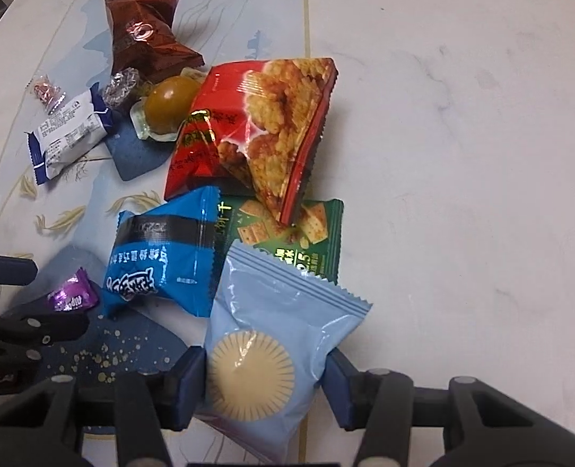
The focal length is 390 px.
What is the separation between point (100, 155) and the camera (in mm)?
277

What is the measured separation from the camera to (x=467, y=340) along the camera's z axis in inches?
7.55

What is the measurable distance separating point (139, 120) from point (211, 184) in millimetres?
100

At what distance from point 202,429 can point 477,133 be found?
0.816 feet

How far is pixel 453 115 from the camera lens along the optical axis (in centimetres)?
24.2

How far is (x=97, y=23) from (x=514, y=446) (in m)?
0.471

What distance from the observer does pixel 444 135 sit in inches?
9.35

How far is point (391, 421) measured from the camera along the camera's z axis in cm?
7.2

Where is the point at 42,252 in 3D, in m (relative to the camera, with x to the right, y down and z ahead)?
(-0.183, 0.011, 0.255)

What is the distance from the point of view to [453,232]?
21.4cm

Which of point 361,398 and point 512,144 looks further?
point 512,144

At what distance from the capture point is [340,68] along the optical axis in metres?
0.269

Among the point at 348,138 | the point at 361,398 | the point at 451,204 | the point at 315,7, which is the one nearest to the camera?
the point at 361,398

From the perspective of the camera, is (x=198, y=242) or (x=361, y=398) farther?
(x=198, y=242)

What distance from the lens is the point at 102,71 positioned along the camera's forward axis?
31.5 centimetres

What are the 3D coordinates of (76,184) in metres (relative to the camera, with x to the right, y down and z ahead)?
(-0.160, -0.040, 0.271)

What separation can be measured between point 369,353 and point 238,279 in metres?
0.094

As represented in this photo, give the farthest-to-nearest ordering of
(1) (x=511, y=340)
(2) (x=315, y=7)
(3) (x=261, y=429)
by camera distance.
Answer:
(2) (x=315, y=7) > (1) (x=511, y=340) > (3) (x=261, y=429)

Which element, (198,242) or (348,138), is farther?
(348,138)

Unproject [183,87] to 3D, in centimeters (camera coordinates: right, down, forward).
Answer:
(-6.9, -10.0, 24.9)

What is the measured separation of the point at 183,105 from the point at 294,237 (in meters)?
0.119

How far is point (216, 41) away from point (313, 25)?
81 millimetres

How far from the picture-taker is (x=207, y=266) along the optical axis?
197mm
